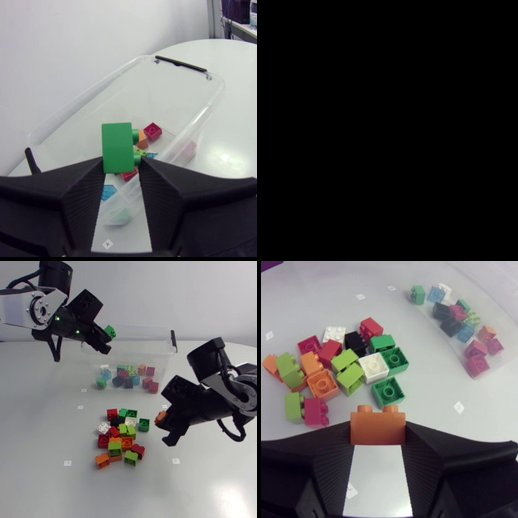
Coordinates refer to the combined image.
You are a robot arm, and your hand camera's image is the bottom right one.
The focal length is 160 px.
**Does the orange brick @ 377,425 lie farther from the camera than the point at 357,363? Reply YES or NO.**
NO

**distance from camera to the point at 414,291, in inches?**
11.2 inches

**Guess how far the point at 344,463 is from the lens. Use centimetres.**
7.7 centimetres

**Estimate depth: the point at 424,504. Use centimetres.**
5.6 centimetres

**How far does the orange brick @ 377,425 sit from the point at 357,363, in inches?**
5.4 inches

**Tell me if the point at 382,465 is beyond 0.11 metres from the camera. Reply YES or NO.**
YES

